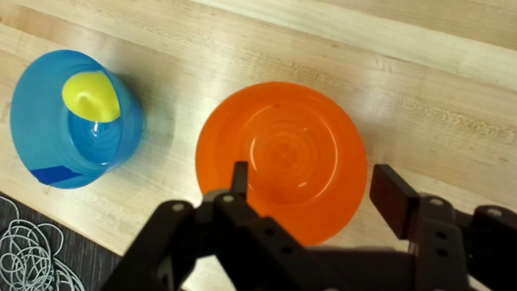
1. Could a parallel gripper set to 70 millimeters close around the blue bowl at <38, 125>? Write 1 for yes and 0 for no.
0
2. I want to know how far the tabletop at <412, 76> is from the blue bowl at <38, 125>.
about 333 millimeters
